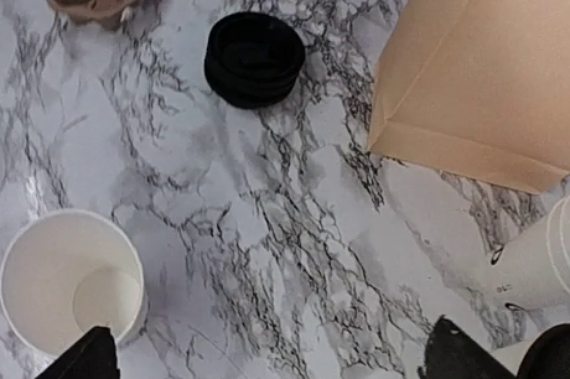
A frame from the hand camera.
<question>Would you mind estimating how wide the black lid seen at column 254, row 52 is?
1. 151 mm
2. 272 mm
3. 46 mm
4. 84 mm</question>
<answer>4.</answer>
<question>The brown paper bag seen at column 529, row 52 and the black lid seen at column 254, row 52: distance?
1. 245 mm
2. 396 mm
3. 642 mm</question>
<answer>1.</answer>
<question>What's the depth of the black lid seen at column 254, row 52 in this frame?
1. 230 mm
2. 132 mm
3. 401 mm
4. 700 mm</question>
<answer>3.</answer>
